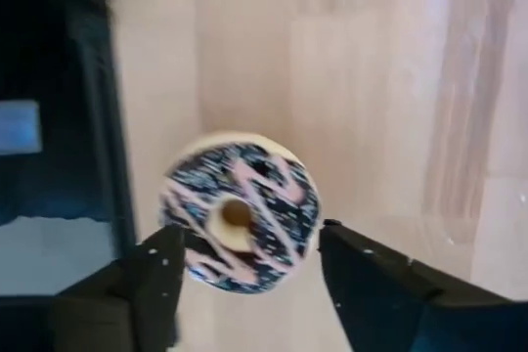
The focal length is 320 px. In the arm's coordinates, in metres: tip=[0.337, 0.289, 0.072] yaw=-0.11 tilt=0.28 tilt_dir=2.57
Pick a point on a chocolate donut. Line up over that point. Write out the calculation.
Chocolate donut: pixel (236, 167)
Where the gripper would land: (265, 197)
Error right in the image ≈ -0.015 m
Error up in the image ≈ 0.013 m
Image right, in the arm's axes = (cos(yaw), sin(yaw)) = (cos(-0.11), sin(-0.11)) = (0.994, -0.110)
Image up, in the arm's axes = (-sin(yaw), cos(yaw)) = (0.110, 0.994)
Move = error right × image right + error up × image up = -0.015 × (0.994, -0.110) + 0.013 × (0.110, 0.994) = (-0.013, 0.015) m
Target = tip + move = (0.337, 0.289) + (-0.013, 0.015) = (0.324, 0.304) m
Distance to move = √((-0.013)² + 0.015²) = 0.01985 m
Lined up before the move (within 0.02 m)? 0.01985 < 0.02, so yes
